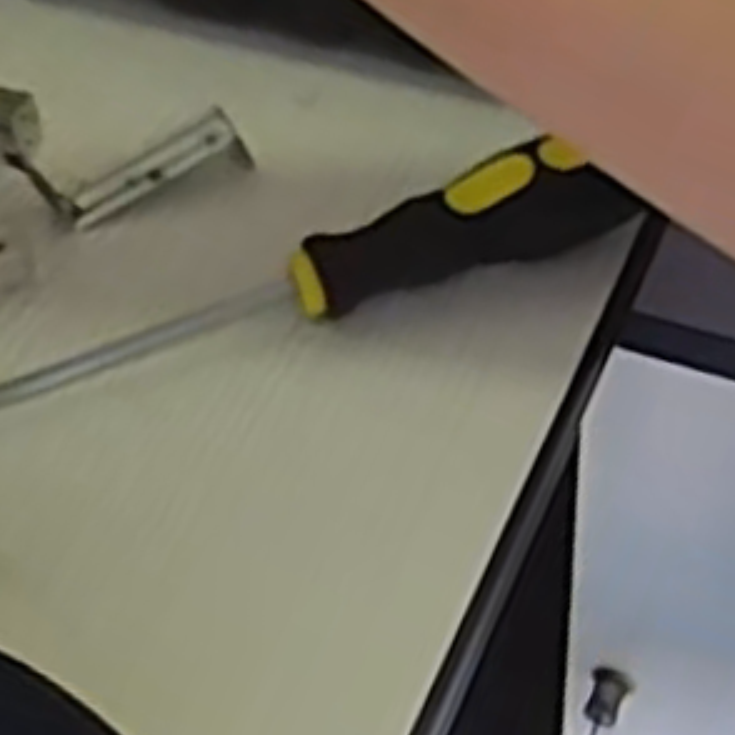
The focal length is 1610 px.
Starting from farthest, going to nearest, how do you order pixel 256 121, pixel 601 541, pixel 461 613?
pixel 601 541, pixel 256 121, pixel 461 613

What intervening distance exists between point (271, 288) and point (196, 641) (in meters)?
0.097

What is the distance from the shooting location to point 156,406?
16.35 inches

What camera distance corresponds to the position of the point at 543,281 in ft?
1.379

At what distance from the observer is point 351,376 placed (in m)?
0.418

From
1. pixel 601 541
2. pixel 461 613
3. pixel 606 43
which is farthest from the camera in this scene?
pixel 601 541

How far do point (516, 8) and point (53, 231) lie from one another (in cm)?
17.6

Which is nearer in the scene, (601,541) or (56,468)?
(56,468)

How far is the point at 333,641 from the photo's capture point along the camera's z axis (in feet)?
1.233

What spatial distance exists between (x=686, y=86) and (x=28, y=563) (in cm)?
18.6

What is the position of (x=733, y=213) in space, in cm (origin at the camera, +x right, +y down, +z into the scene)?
(8.3, -3.5, 36.0)

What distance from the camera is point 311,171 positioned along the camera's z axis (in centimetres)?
45.8

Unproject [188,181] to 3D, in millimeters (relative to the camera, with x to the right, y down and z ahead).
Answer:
(-49, -52, 458)

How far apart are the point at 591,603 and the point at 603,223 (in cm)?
37.2

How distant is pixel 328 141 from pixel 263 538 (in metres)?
0.128

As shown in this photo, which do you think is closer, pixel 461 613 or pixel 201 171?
pixel 461 613

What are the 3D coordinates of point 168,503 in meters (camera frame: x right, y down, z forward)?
(-0.047, 0.032, 0.400)

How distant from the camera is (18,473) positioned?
40.4 cm

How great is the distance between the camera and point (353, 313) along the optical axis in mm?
424

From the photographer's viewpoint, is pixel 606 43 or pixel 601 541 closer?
pixel 606 43

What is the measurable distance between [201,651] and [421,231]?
0.122m

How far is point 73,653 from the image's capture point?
14.67 inches

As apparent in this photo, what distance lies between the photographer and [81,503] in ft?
1.310
